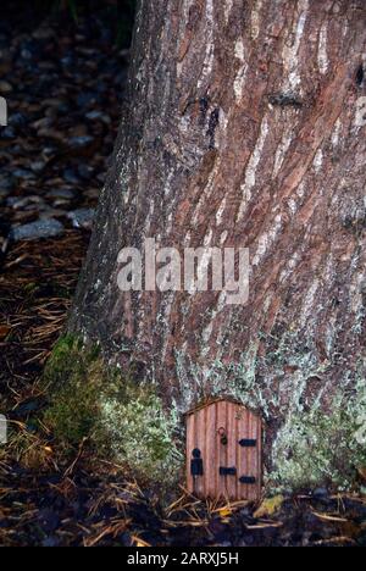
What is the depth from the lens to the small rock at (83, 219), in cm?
420.7
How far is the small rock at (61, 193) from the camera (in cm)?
446.5
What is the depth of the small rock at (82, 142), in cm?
498.0
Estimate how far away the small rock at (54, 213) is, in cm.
425.8
